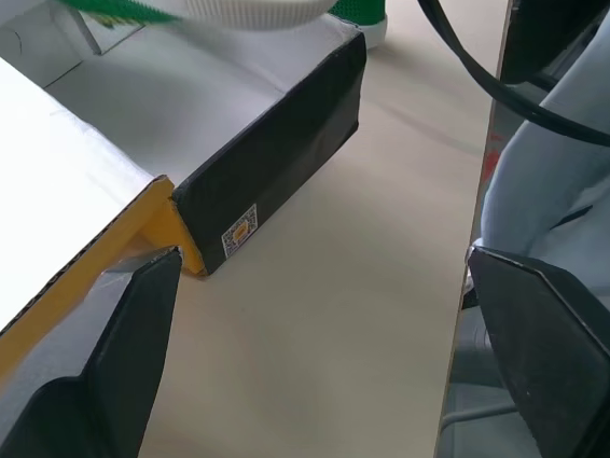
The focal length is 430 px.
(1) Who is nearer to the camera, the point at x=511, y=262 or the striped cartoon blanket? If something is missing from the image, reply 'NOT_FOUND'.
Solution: NOT_FOUND
(2) Give the pixel coordinates of a small square white sticker. If something is missing from the image, reply 'NOT_FOUND'.
Solution: x=239, y=230
(3) For the log: distance between the point at x=195, y=278 and the point at x=513, y=364?
Solution: I get 5.5 in.
(4) How far is it from the point at x=578, y=374 over to the point at x=424, y=442?
Solution: 4.8 in
